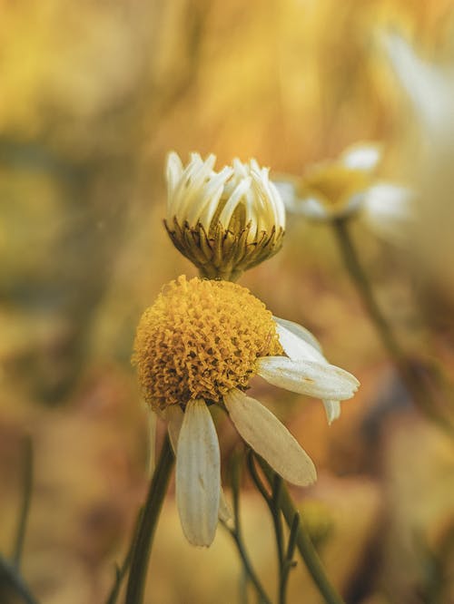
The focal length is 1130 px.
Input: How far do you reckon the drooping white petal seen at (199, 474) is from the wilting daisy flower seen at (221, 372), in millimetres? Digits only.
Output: 7
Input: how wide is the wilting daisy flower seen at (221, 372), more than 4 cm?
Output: No
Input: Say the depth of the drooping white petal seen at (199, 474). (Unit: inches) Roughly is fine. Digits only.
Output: 3
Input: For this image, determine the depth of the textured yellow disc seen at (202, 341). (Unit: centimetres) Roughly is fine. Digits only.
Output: 8
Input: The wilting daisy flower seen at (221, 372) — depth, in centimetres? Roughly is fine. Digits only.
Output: 8
